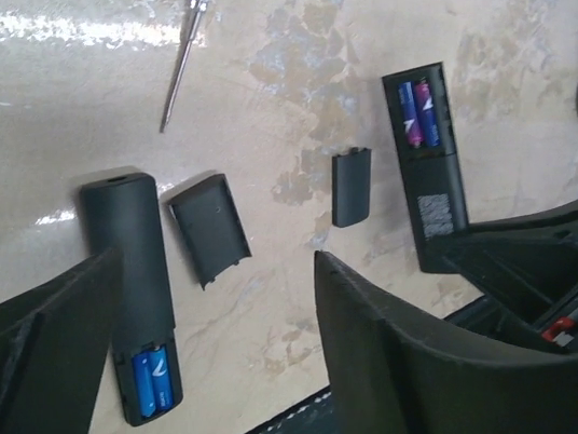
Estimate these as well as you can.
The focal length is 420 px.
Q: Does a 0.6in opening suffice to grasp the small black cover @ (205,212) across its width? Yes or no?
A: no
Q: What's the range from the camera to the small black cover @ (205,212)? Reply in plain English.
A: Depth: 9.7in.
